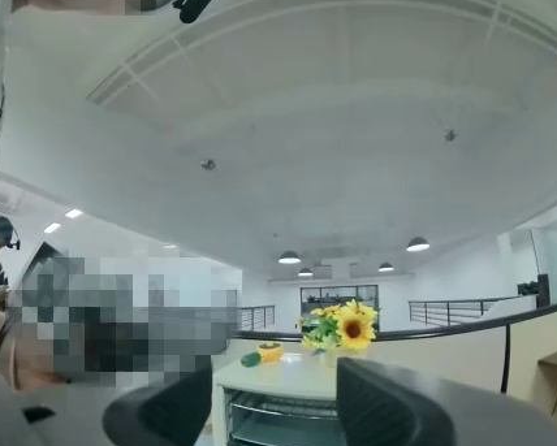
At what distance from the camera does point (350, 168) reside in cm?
344.4

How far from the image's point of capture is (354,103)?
2.41 m

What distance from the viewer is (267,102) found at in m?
2.46

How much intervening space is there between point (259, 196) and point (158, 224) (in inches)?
80.13

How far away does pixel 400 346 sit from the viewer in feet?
2.39

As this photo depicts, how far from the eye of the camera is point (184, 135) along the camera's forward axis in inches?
109.72

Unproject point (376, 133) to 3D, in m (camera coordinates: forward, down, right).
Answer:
(2.760, -1.383, 1.452)

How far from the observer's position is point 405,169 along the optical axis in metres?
3.27

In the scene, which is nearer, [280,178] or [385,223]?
[280,178]

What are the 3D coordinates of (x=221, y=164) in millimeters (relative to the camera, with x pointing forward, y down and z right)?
(3332, -1028, -959)

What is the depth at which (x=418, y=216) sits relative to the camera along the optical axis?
14.197 ft

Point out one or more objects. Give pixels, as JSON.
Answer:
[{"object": "toaster oven", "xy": [284, 433]}]

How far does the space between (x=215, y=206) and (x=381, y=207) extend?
11.838 ft

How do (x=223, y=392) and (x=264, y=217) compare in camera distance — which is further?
(x=264, y=217)

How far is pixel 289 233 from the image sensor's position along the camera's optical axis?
534.3cm

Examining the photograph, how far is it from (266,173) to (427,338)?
10.955 ft

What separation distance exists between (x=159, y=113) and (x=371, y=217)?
4.64 m

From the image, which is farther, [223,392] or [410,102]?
[410,102]
